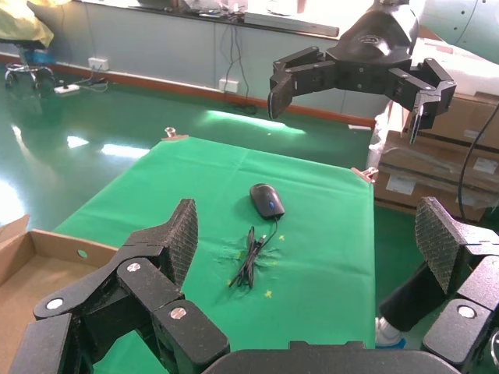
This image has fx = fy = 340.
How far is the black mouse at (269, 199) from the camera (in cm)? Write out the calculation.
True span ≈ 5.6 cm
Opposite edges: (255, 207), (278, 195)
Apparent span = √((278 - 255)² + (207 - 195)²) = 26 px
Depth = focal length × true span / apparent span = 340 × 5.6 / 26 = 73.2 cm
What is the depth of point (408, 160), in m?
1.77
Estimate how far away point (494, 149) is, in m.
1.64
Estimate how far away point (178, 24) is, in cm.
273.9
